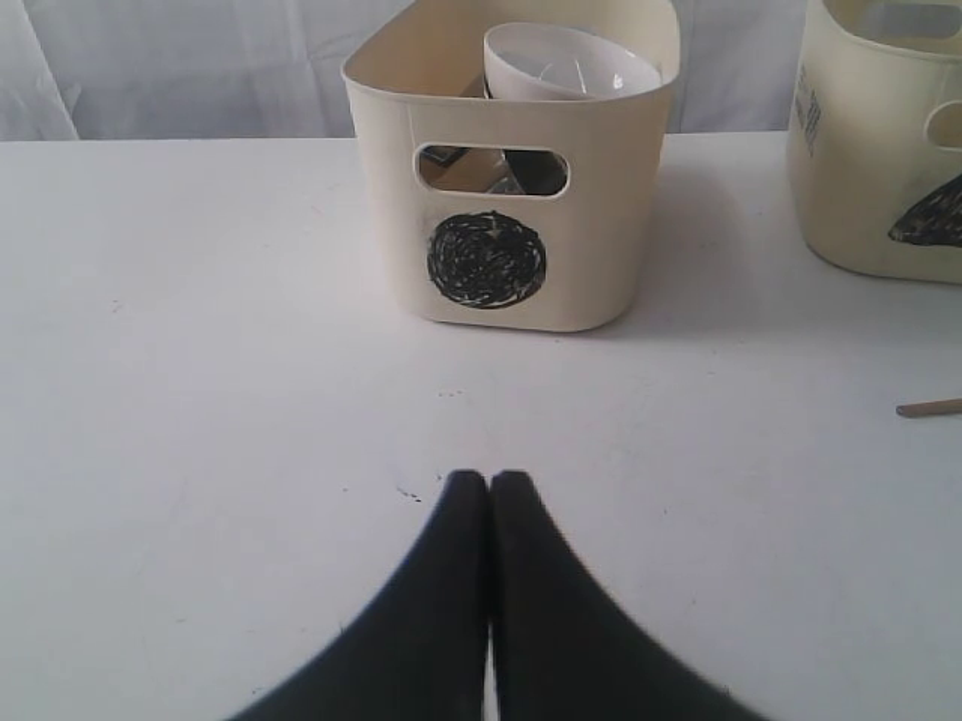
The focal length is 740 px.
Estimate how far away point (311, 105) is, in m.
0.75
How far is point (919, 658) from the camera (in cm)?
26.8
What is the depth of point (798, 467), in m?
0.35
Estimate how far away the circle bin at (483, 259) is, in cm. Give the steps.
True size ≈ 15.4 cm
Edge pixels: (364, 165), (657, 165)
Apparent size = 657 - 364 = 293 px
Distance = focal length × true size / apparent size = 740 × 15.4 / 293 = 38.9 cm
